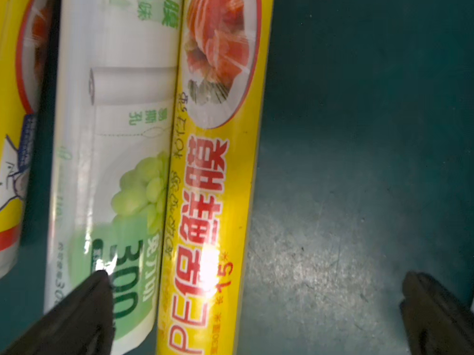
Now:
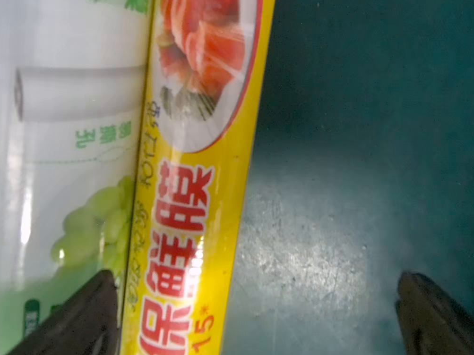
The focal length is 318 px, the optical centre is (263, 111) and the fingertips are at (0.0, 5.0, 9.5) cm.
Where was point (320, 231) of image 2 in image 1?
[323, 206]
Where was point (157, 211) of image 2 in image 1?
[187, 175]
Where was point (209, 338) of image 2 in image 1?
[229, 281]
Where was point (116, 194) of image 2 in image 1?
[156, 164]
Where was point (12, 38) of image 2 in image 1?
[87, 48]
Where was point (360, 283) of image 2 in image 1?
[361, 252]
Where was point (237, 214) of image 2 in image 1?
[249, 178]
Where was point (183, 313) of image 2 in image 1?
[208, 257]
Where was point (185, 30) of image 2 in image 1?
[205, 37]
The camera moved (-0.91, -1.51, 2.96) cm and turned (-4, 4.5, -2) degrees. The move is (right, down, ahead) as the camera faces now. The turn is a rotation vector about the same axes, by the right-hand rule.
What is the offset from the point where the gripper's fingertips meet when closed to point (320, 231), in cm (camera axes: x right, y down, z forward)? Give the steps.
In image 1: (323, 206)
Lens distortion: small
Without the rotation = (323, 206) rotated by (4, -4.5, 2) degrees = (294, 183)
Parallax in y = 183 - 231 = -48 px
Pixels from centre = 183 - 111 = 72 px
Depth = (focal length × move down - pixels from centre × move ahead) / parallax = (318 × (-1.51) - 72 × 2.96) / (-48) = (-480.18 - 213.12) / (-48) = -693.3 / (-48) = 14.4 cm
Right of the camera ≈ 2.6 cm
Down from the camera ≈ 5.1 cm
From the fingertips = (right, down, depth) - fingertips = (2.6, 5.1, 14.4) - (0.0, 5.0, 9.5) = (2.6, 0.1, 4.9) cm
Between the fingers? no
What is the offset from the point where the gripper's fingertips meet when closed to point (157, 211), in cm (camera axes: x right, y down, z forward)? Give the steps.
In image 1: (187, 175)
Lens distortion: small
Without the rotation = (187, 175) rotated by (4, -4.5, 2) degrees = (159, 150)
Parallax in y = 150 - 211 = -61 px
Pixels from centre = 150 - 111 = 39 px
Depth = (focal length × move down - pixels from centre × move ahead) / parallax = (318 × (-1.51) - 39 × 2.96) / (-61) = (-480.18 - 115.44) / (-61) = -595.62 / (-61) = 9.8 cm
Right of the camera ≈ -3.2 cm
Down from the camera ≈ 2.9 cm
From the fingertips = (right, down, depth) - fingertips = (-3.2, 2.9, 9.8) - (0.0, 5.0, 9.5) = (-3.2, -2.1, 0.3) cm
Between the fingers? no
